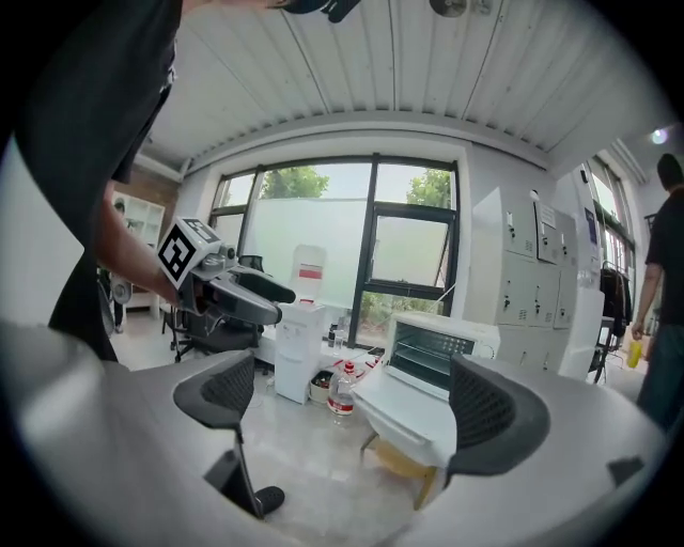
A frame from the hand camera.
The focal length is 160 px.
Say how far the spot at pixel (394, 222) is from the oven seen at (437, 347).
A. 3.1 feet B. 6.9 feet C. 4.6 feet D. 2.1 feet
C.
Give me the range from the camera to the oven seen at (437, 347).
A. 5.9 feet B. 3.8 feet C. 1.6 feet D. 2.4 feet
D.
Compared with the spot at pixel (304, 380), is the spot at pixel (320, 223) farther from the camera?
A. Yes B. No
A.
Quick one: depth of the spot at pixel (378, 402)?
A. 1.5 feet B. 0.6 feet C. 0.9 feet D. 2.6 feet
A.
Tell me how far into the scene the spot at pixel (286, 245) sits, measured from the camera.
A. 6.6 feet B. 10.3 feet
A.
